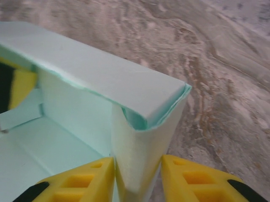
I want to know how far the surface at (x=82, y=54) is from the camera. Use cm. 10
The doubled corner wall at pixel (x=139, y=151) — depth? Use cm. 7
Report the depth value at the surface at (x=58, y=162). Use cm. 16
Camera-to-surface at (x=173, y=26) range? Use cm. 32
